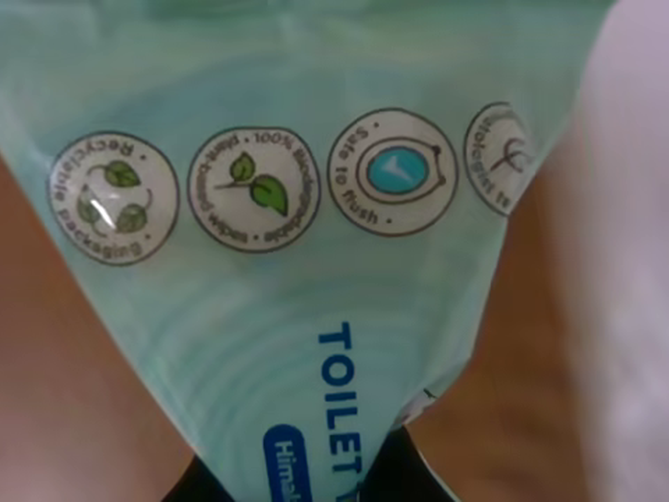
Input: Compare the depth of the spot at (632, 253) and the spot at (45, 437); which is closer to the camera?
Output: spot at (45, 437)
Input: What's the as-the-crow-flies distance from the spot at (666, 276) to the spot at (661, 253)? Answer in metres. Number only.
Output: 0.011
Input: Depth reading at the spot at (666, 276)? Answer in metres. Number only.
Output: 0.206
